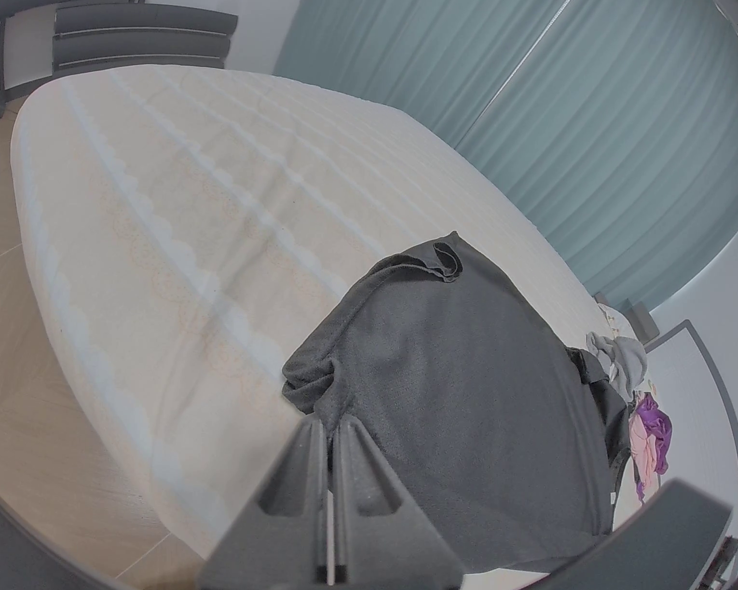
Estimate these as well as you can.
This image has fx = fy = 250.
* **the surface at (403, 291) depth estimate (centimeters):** 21
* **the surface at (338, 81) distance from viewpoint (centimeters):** 144
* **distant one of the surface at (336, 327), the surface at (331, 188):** surface at (331, 188)
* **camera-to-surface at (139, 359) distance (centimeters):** 9
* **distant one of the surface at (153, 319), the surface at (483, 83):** surface at (483, 83)
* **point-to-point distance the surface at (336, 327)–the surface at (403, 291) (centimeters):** 8
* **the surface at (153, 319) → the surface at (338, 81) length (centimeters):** 204
